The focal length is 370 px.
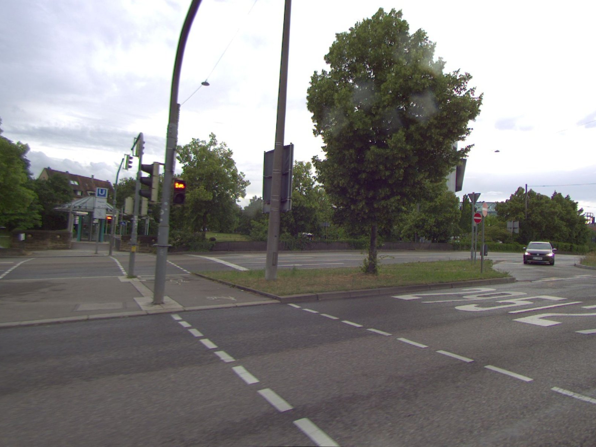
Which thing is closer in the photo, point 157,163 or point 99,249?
point 157,163

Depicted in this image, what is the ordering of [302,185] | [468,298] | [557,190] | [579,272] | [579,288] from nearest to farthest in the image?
1. [468,298]
2. [579,288]
3. [579,272]
4. [302,185]
5. [557,190]

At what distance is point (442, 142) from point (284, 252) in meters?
17.9

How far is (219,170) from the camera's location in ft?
94.6

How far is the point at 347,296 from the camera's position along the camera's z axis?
9385mm

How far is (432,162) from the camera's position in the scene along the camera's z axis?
1179 centimetres

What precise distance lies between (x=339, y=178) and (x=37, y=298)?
895cm

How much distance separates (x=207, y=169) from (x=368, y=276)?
1886 cm

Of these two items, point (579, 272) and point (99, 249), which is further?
point (99, 249)

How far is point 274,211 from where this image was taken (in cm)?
1255

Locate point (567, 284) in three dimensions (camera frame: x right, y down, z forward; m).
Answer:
(8.66, 1.89, 11.60)

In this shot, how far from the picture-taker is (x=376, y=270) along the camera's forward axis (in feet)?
46.6

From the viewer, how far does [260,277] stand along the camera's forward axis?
41.7ft

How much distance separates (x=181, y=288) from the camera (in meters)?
10.6

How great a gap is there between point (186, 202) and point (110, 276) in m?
15.5

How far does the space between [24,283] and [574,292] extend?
16.7 metres

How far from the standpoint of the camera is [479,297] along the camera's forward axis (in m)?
9.05

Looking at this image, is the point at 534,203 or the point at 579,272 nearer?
the point at 579,272

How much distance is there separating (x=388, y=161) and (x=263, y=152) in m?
4.72

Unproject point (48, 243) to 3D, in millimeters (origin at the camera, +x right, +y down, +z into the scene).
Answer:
(-19314, 1478, 28785)

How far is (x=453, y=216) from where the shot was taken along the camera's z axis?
47074mm

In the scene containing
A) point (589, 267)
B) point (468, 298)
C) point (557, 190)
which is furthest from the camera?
point (557, 190)

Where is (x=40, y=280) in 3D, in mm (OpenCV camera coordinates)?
(-8807, 1862, 12700)
